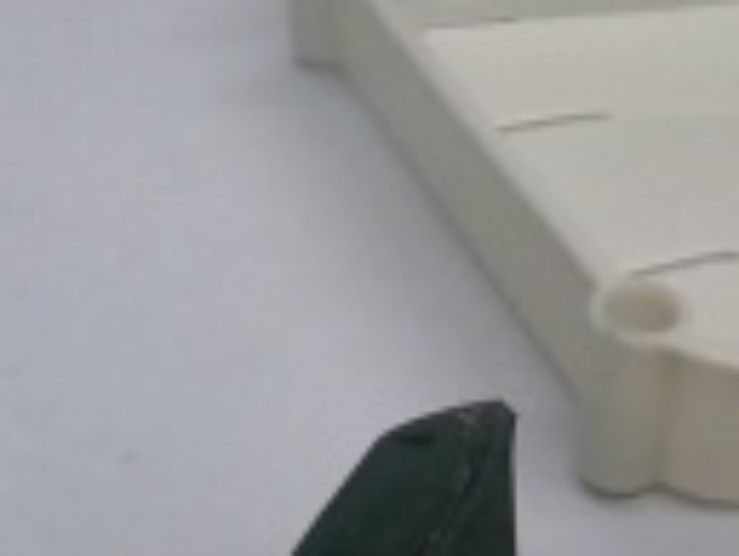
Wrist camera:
<question>How far off is point x=134, y=60 from whoever took this picture, in metres? Digits only.</question>
<answer>0.340</answer>
<question>Is the distance from the camera to point x=2, y=65 smaller than the distance from the camera to point x=37, y=484?</question>
<answer>No</answer>
<question>Which has the lower depth value, point x=661, y=472 or point x=157, y=214?</question>
<answer>point x=661, y=472</answer>
<question>What distance is there between point x=690, y=392 and point x=2, y=65, in metres? Digits only.</question>
<answer>0.204</answer>
<question>Report the depth value at point x=358, y=300. (in metres) Digits only.</question>
<answer>0.265</answer>
